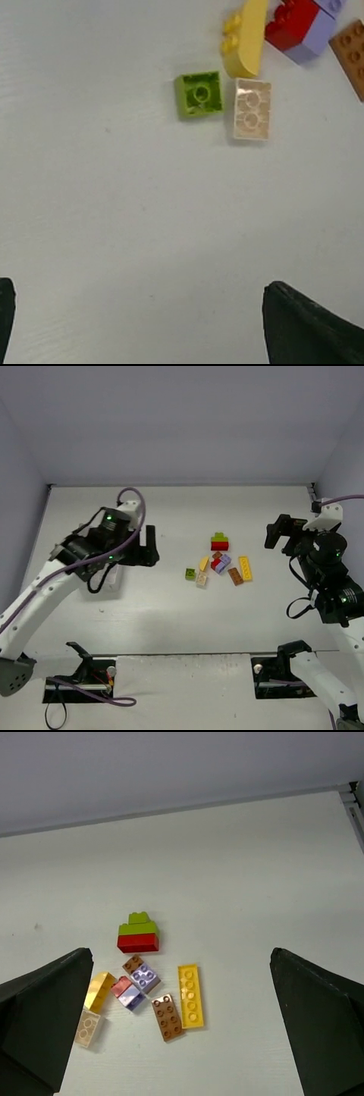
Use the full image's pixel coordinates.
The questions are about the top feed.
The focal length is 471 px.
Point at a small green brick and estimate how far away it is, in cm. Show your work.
Pixel: (198, 94)
Endpoints: (196, 74), (201, 117)
Size in pixels = sqrt((201 - 196)^2 + (117 - 74)^2) = 43 px
Physical size: about 3.4 cm
Distance from the camera = focal length * physical size / size in pixels = 471 * 3.4 / 43 = 37.2 cm
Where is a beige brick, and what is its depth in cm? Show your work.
Pixel: (253, 108)
Endpoints: (250, 139), (253, 79)
Size in pixels = sqrt((253 - 250)^2 + (139 - 79)^2) = 60 px
Physical size: about 4.7 cm
Distance from the camera = focal length * physical size / size in pixels = 471 * 4.7 / 60 = 36.9 cm
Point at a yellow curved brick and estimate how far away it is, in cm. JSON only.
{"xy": [245, 36], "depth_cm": 35.4}
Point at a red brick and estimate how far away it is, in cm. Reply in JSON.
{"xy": [293, 24], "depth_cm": 36.4}
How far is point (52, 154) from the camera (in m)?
0.359
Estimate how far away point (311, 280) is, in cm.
43.1
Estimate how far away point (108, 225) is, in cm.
37.6
